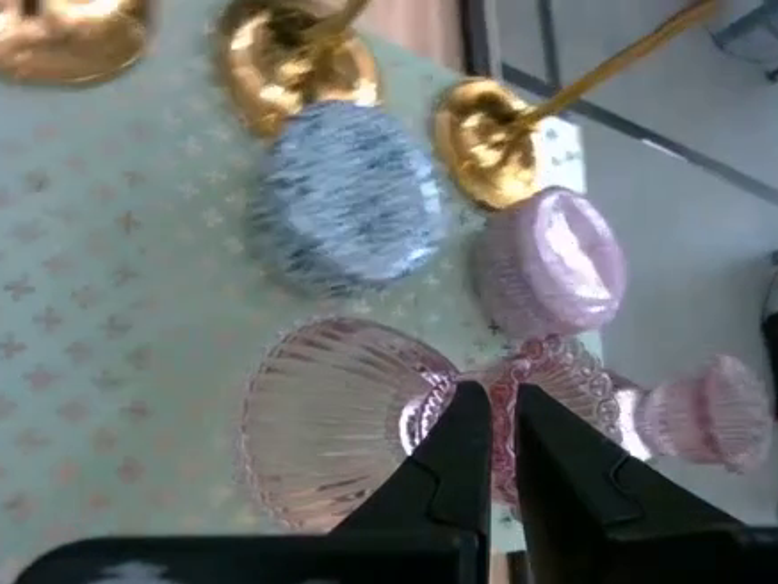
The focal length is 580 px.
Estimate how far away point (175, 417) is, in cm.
17.2
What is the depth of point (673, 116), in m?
2.479
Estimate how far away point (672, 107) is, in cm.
248.6
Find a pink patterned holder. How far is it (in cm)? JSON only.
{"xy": [549, 259], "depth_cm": 22.6}
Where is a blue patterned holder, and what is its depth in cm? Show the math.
Pixel: (346, 221)
Edges: (260, 183), (446, 223)
Size in the image = √((446 − 260)² + (223 − 183)²) = 190 px
True size ≈ 6.2 cm
Depth = focal length × true size / size in the image = 580 × 6.2 / 190 = 18.9 cm
